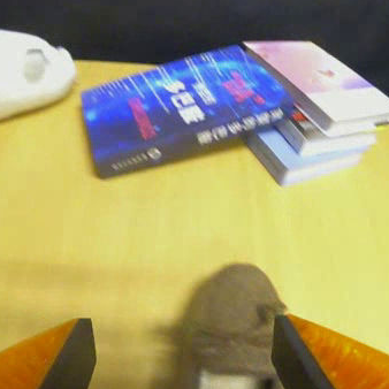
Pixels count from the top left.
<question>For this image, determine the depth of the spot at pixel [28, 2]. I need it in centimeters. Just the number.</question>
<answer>58.8</answer>
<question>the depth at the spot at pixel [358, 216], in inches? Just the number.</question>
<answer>17.1</answer>
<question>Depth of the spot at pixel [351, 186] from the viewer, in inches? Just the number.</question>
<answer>18.6</answer>
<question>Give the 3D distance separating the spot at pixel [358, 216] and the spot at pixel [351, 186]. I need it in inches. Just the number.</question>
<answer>2.2</answer>
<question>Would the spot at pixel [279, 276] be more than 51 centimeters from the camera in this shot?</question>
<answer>No</answer>
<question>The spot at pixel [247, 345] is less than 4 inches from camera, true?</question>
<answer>No</answer>
